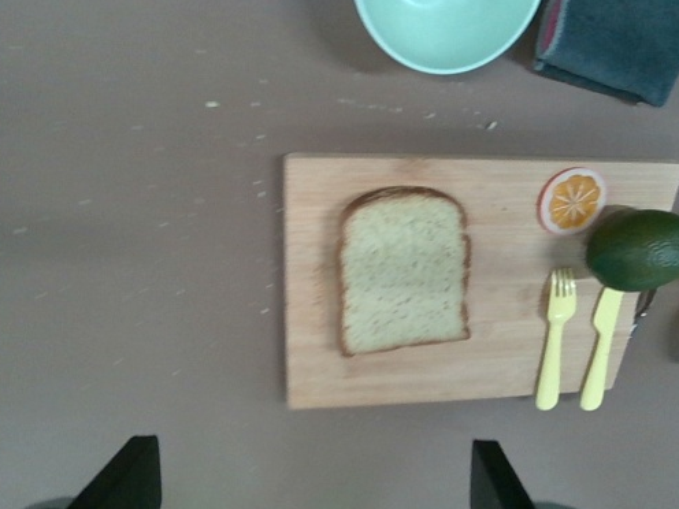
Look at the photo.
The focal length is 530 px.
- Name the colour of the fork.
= Pale yellow
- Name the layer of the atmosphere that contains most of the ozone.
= Most of the ozone is in the stratosphere.
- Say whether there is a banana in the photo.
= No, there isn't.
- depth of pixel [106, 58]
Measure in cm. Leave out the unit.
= 36.1
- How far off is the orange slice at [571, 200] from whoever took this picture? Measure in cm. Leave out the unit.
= 42.4
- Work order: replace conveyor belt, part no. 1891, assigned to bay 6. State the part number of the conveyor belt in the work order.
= The conveyor belt's part number is 1891.
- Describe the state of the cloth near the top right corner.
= The cloth is folded.
